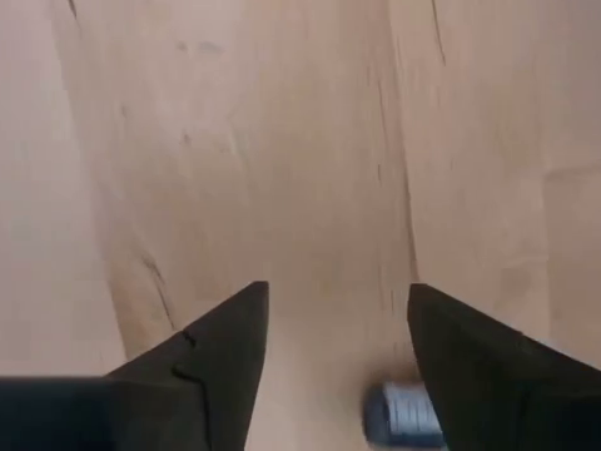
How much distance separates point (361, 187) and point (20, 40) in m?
0.099

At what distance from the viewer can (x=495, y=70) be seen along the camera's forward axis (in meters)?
0.123

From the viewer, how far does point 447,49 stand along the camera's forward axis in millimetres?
121

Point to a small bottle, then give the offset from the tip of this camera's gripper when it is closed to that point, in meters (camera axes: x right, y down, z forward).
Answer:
(403, 414), offset (0.020, 0.041, 0.020)

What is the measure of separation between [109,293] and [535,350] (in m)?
0.106

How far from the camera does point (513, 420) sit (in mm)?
60

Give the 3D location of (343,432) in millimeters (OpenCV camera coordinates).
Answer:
(14, 67, 131)

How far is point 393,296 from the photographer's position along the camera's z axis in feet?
0.418

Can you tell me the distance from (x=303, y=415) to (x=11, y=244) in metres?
0.098

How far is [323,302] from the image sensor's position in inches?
4.92

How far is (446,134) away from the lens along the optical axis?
12.4 centimetres

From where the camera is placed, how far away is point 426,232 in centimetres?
12.7

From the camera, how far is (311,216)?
0.121 meters

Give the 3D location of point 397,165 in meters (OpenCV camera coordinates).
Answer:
(0.029, -0.018, 0.123)

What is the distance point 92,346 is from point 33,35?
0.086 metres
